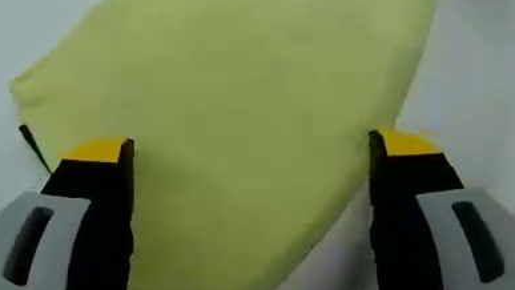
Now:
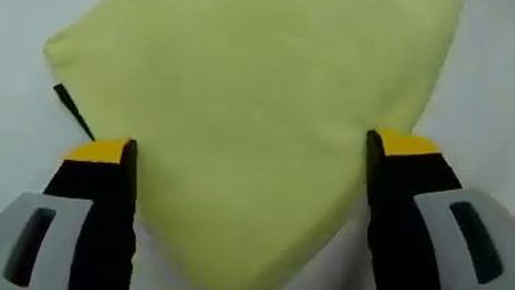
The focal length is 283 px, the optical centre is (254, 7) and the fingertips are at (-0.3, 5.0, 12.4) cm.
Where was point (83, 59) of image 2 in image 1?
[50, 95]
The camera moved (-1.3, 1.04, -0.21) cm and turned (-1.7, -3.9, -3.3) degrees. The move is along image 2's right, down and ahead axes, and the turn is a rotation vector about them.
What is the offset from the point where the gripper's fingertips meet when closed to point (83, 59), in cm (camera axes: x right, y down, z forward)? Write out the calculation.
In image 1: (50, 95)
Lens distortion: too large to triangulate
Depth by eye ≈ 15.3 cm
Right of the camera ≈ -10.8 cm
Down from the camera ≈ 3.3 cm
Offset = (right, down, depth) − fingertips = (-10.8, 3.3, 15.3) − (-0.3, 5.0, 12.4) = (-10.5, -1.7, 2.9) cm
Would closing now pinch that exact spot? no
